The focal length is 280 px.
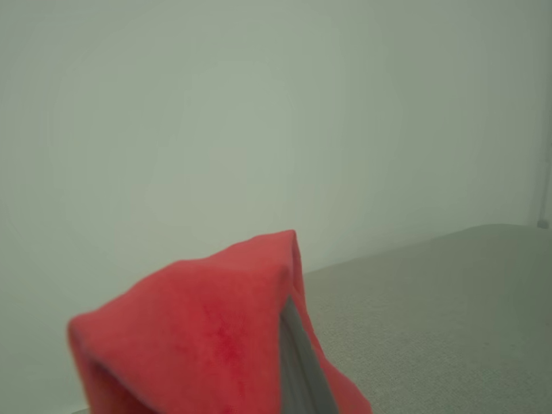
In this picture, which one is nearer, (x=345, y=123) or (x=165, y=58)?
(x=165, y=58)

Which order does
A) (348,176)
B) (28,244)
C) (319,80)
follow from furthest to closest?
(348,176) → (319,80) → (28,244)

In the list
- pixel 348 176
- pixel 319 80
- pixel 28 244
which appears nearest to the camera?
pixel 28 244

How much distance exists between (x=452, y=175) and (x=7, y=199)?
3.773ft

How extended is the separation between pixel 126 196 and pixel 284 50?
51.0 cm

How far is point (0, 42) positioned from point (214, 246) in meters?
0.599

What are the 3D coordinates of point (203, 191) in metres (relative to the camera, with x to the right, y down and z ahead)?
(-0.181, -0.039, 0.702)

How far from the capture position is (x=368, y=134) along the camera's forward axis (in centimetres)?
87.2

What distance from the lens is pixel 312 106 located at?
0.770 m

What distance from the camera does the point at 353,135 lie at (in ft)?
2.789

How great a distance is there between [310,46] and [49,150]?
0.642 metres

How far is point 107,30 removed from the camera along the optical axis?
551mm

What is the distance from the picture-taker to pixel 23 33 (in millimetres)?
494

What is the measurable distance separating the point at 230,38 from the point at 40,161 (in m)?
0.485

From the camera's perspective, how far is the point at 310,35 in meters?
0.728

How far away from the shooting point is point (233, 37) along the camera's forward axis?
655 millimetres

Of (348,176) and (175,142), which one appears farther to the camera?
(348,176)

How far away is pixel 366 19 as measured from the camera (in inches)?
27.44

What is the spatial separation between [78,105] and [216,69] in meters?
0.302

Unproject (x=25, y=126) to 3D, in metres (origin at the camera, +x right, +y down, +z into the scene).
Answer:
(-0.495, -0.161, 0.518)

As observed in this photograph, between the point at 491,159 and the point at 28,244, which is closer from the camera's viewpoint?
the point at 28,244

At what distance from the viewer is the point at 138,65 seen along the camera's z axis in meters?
0.586

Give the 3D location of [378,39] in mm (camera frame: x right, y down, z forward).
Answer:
(236, -390, 716)
